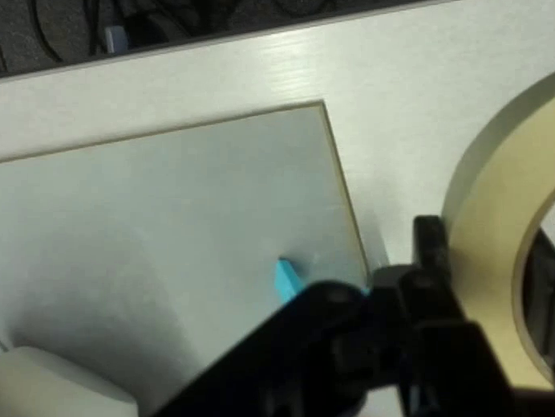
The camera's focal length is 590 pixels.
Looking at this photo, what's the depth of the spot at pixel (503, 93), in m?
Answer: 0.323 metres.
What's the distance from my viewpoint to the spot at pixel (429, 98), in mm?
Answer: 338 millimetres.
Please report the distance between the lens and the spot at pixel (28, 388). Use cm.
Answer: 42.2 centimetres.
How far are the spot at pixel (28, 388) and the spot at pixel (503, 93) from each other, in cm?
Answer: 35.9 centimetres.
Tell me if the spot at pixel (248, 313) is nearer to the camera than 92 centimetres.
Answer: Yep.
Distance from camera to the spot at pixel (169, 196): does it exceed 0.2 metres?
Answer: Yep.
